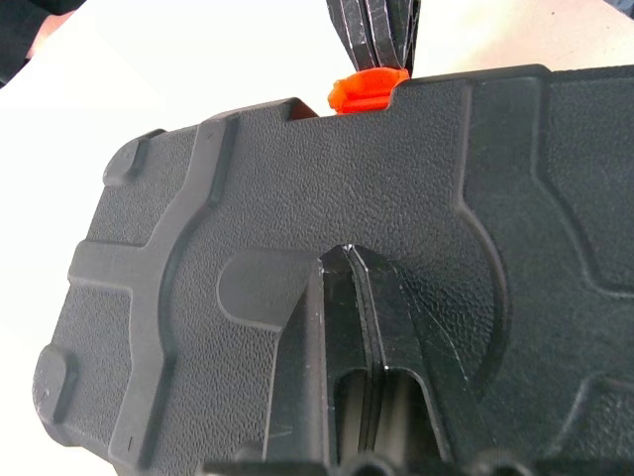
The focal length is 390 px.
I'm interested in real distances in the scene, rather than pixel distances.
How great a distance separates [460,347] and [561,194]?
45 mm

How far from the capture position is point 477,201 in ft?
0.327

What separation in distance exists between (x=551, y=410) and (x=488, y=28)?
6.50 inches

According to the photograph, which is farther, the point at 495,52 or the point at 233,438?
the point at 495,52

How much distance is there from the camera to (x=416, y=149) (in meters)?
0.111

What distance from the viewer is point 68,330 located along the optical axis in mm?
163

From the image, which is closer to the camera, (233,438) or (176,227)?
(233,438)

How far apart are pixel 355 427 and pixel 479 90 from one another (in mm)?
95

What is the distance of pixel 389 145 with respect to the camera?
11.6 cm

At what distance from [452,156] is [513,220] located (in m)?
0.024

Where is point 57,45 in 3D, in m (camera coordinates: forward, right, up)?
(0.409, -0.274, 0.205)

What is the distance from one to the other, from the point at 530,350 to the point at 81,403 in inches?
5.98

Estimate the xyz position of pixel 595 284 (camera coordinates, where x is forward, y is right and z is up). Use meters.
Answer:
(0.085, 0.061, -0.010)

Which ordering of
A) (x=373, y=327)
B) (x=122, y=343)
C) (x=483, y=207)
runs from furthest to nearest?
(x=122, y=343), (x=483, y=207), (x=373, y=327)

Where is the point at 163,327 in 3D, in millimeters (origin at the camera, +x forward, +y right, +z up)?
(132, -52, -30)

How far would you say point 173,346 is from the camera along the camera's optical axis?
0.419 feet

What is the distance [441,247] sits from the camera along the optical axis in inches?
3.80

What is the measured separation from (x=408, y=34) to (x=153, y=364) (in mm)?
136

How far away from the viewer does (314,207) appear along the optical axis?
0.121m

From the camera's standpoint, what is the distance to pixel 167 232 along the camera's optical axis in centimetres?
14.6

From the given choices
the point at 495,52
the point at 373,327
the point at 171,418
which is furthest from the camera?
the point at 495,52

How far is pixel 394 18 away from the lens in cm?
12.3
